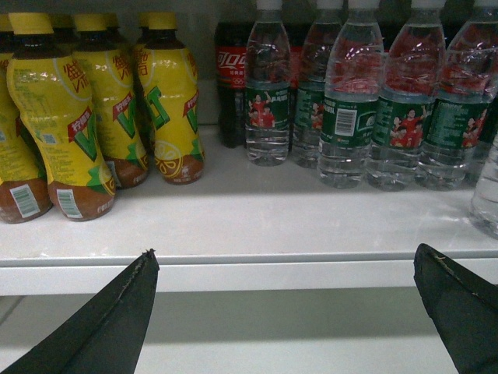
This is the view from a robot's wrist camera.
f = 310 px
Query: From the tips of the fingers, how far is it to the red label at (231,79)?
[A] 18.6cm [B] 8.6cm [C] 40.3cm [D] 3.9cm
Result: C
